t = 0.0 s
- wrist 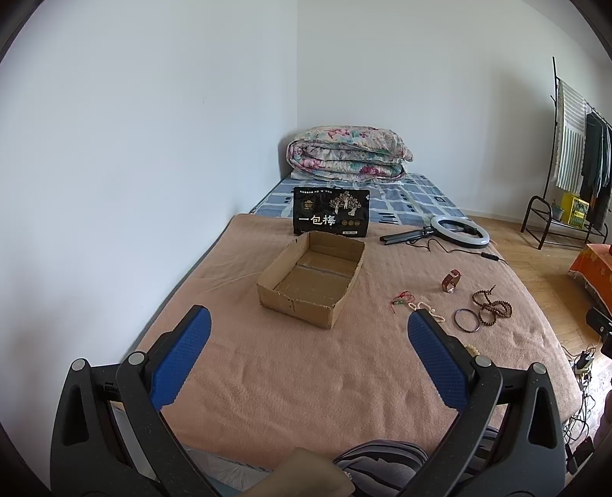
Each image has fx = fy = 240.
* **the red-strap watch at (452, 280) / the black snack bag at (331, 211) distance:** 40.1 centimetres
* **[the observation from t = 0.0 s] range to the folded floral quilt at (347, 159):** 129.6 centimetres
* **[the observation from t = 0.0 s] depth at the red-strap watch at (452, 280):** 48.5 centimetres
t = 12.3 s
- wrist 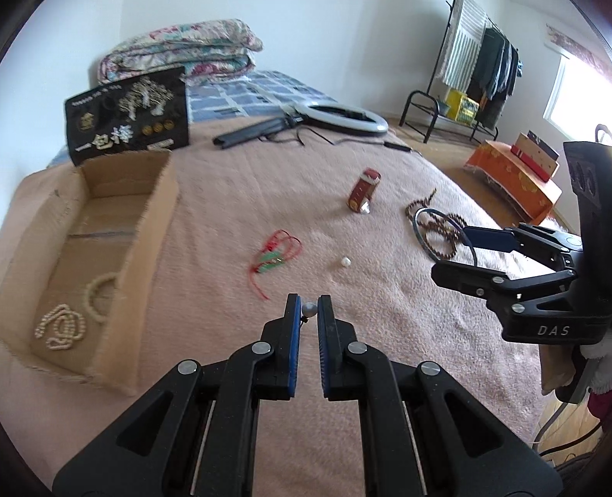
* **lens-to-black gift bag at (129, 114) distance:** 26.4 centimetres
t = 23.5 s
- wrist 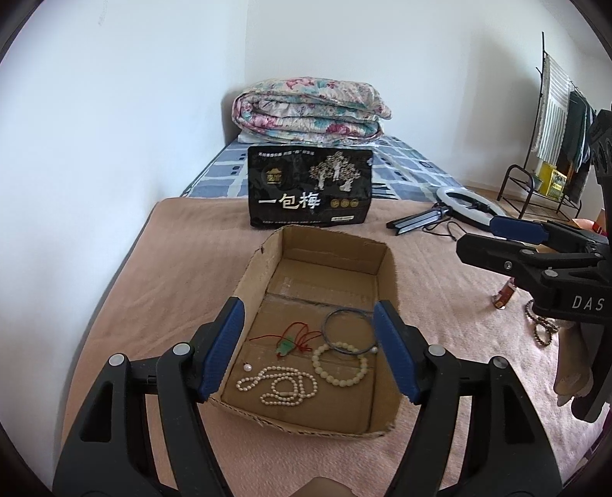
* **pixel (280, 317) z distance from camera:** 28.9 centimetres
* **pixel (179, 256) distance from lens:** 36.4 centimetres
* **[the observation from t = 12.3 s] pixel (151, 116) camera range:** 29.0 centimetres
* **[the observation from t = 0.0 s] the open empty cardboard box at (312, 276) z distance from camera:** 56.5 centimetres
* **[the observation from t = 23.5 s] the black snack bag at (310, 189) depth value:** 42.1 centimetres
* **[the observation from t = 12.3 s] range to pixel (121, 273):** 12.2 centimetres
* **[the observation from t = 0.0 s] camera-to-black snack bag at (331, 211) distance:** 71.5 centimetres
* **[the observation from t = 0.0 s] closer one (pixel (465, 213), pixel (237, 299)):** Pixel (237, 299)
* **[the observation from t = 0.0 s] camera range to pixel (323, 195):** 70.2 centimetres
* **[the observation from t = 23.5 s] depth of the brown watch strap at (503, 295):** 28.0 centimetres
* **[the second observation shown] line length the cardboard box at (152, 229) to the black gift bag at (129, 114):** 26.8 centimetres
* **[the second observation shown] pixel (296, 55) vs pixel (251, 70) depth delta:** 36.2 centimetres
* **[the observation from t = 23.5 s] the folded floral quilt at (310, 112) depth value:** 94.4 centimetres
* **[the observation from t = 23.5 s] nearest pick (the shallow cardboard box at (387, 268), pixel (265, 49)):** The shallow cardboard box at (387, 268)
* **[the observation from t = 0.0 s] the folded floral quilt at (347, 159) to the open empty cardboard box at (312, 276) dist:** 96.1 centimetres
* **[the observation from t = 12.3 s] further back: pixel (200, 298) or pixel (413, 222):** Pixel (413, 222)
